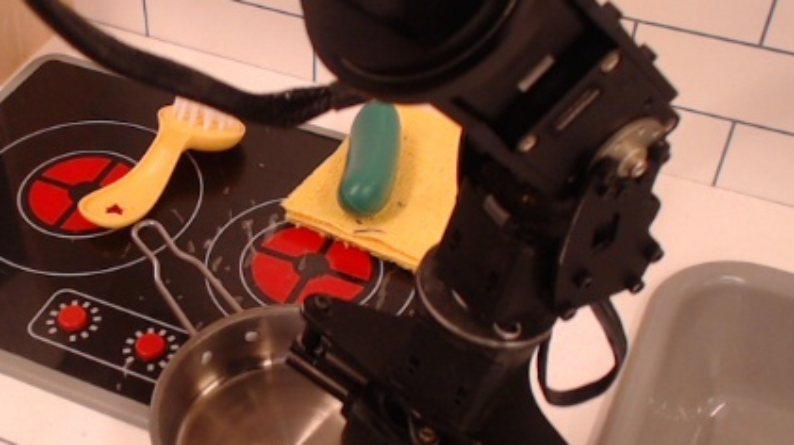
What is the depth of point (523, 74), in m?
0.228
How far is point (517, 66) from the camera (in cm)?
22.5
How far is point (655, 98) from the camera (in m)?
0.252
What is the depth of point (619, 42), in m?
0.228
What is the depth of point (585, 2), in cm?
22.3
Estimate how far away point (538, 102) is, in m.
0.236
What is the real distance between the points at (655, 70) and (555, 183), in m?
0.032
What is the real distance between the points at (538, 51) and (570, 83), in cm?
1.2
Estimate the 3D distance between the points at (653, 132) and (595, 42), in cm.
3.8
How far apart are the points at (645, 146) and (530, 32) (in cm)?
7.8
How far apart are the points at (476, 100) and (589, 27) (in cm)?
3.0
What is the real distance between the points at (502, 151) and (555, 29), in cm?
2.7
